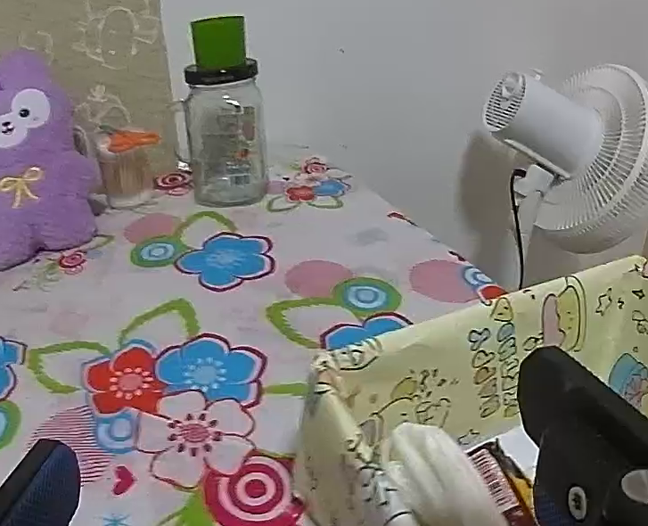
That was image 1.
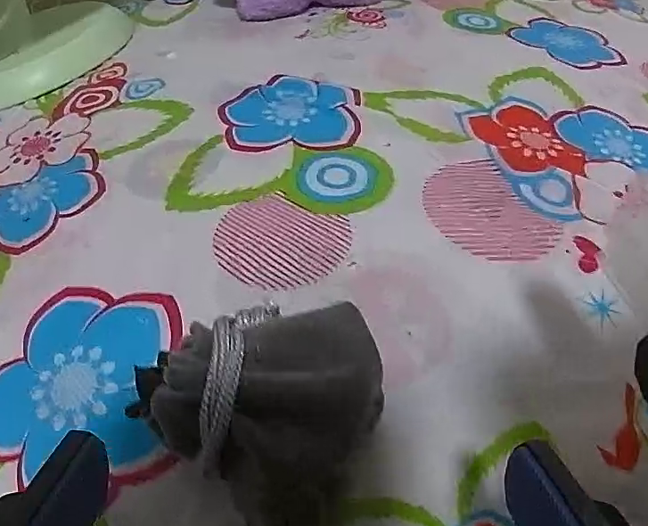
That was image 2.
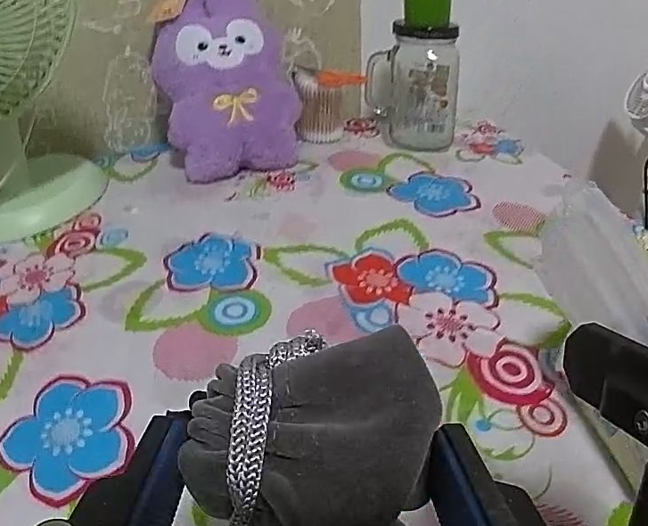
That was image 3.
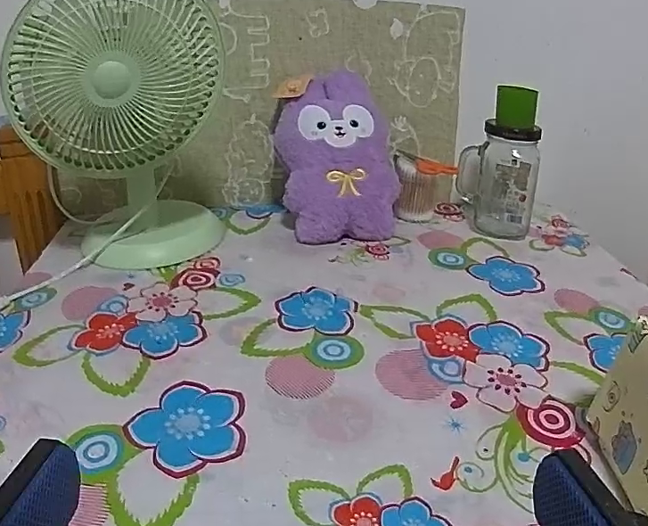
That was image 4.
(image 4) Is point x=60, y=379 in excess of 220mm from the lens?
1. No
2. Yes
2. Yes
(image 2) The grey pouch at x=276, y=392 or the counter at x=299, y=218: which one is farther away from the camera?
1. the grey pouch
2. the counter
2. the counter
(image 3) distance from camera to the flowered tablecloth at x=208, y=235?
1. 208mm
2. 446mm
2. 446mm
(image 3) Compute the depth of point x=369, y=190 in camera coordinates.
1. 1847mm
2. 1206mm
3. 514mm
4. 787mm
3. 514mm
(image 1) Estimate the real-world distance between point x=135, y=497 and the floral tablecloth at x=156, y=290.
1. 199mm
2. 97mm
1. 199mm
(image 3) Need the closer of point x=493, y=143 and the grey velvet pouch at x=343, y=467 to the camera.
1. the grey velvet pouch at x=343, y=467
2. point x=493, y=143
1. the grey velvet pouch at x=343, y=467
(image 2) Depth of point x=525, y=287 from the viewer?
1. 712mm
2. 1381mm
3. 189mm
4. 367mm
3. 189mm
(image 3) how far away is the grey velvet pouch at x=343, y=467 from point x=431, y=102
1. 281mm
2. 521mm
2. 521mm
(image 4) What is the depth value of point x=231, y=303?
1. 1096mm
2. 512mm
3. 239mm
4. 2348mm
2. 512mm
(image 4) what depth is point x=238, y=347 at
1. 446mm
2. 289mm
1. 446mm
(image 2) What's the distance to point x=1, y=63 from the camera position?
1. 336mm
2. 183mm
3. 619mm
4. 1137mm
1. 336mm
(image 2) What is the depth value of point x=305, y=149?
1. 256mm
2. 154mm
1. 256mm
